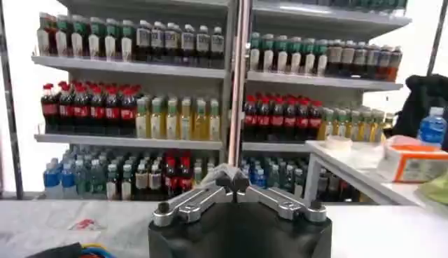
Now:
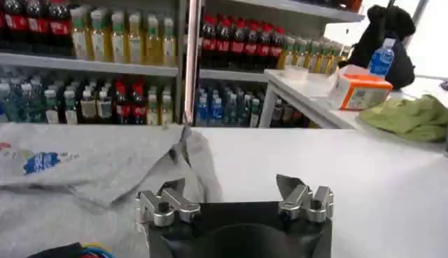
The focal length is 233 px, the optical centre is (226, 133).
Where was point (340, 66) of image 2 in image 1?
[386, 136]
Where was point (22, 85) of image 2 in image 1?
[92, 161]
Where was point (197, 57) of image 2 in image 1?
[239, 131]
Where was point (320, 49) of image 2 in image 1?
[360, 117]
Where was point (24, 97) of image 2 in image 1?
[92, 170]
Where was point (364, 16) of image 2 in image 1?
[402, 85]
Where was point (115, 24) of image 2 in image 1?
[170, 107]
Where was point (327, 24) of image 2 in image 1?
[364, 93]
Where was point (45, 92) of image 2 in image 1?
[109, 166]
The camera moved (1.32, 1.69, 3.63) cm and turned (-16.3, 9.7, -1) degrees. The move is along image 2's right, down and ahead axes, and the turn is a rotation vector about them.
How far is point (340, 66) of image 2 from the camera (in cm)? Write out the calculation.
Same point in image 1: (386, 136)
Lens distortion: small
With the camera's turn undone = (386, 136) rotated by (16.3, -9.7, 1) degrees = (338, 73)
Parallax in y = 73 − 66 = 7 px, too small to triangulate
Depth ≈ 111.8 cm
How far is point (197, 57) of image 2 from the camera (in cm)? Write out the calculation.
Same point in image 1: (239, 131)
Lens distortion: small
With the camera's turn undone = (239, 131) rotated by (16.3, -9.7, 1) degrees = (199, 62)
Parallax in y = 62 − 57 = 5 px, too small to triangulate
Depth ≈ 98.5 cm
